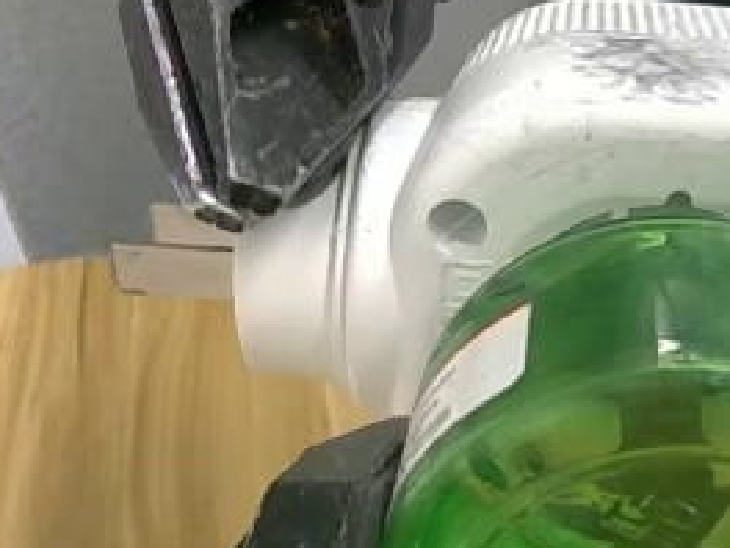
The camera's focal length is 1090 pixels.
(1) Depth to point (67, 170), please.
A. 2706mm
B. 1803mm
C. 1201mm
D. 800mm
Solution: D.
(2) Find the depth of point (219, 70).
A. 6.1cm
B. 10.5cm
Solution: B.
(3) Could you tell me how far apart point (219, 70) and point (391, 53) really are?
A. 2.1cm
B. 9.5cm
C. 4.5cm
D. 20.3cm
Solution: A.
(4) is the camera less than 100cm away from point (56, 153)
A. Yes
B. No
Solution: A.
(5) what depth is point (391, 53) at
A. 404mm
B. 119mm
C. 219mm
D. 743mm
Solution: B.
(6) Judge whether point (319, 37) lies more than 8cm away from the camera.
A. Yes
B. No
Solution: A.
